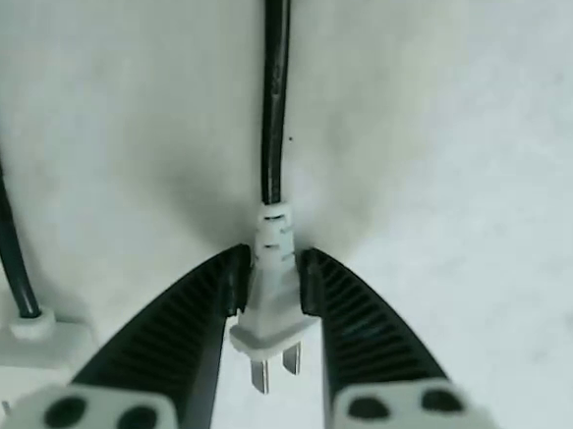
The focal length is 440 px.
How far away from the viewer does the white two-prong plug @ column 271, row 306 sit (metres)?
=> 0.129 m
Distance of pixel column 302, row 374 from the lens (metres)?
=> 0.169 m
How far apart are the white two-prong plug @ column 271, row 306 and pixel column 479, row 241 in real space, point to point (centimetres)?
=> 6.6 cm
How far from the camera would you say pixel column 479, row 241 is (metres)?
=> 0.136 m
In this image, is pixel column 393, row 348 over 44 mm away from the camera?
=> yes
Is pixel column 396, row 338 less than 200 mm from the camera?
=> yes
